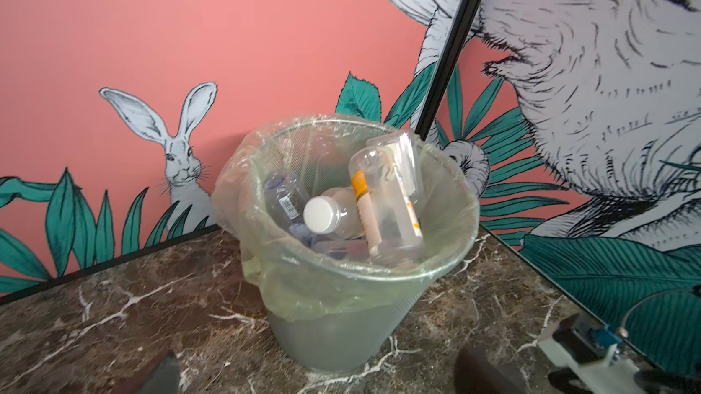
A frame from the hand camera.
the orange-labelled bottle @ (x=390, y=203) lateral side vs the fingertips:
right
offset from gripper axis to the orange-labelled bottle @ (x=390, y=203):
right: 8.6 centimeters, down: 4.8 centimeters
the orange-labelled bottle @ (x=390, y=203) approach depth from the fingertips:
20.8 centimeters
